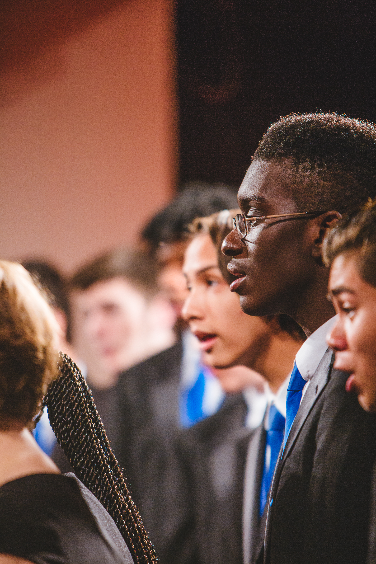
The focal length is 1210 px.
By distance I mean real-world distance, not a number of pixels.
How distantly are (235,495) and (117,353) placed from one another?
2344 millimetres

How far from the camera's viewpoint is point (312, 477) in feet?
6.32

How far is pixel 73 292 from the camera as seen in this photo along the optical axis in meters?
7.34

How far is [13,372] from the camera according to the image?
2250 millimetres

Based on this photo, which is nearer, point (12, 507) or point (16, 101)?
point (12, 507)

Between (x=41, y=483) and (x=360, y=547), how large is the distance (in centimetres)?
64

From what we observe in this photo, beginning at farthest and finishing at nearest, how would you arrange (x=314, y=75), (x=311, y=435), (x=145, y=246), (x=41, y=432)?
1. (x=145, y=246)
2. (x=41, y=432)
3. (x=314, y=75)
4. (x=311, y=435)

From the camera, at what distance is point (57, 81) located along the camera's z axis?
858 cm

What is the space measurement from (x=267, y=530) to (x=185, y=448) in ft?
12.4

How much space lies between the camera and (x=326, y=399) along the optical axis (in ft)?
6.56

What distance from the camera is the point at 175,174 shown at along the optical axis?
7867 mm

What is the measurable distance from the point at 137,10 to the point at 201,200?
228 centimetres

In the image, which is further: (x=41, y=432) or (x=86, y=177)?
(x=86, y=177)

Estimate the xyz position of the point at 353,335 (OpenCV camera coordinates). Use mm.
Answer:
(234, 75, 1705)

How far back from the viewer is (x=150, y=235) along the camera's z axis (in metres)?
6.95

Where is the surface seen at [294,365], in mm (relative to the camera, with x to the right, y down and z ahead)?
(206, 161, 2336)

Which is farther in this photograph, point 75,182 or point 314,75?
point 75,182

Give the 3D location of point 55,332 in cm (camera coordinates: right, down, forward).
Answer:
(-26, 10, 241)

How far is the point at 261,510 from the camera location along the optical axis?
303cm

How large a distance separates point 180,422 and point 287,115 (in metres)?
3.85

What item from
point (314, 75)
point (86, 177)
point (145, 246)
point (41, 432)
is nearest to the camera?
point (314, 75)

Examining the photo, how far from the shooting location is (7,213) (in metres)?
9.02

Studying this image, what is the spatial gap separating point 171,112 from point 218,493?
3.29 m
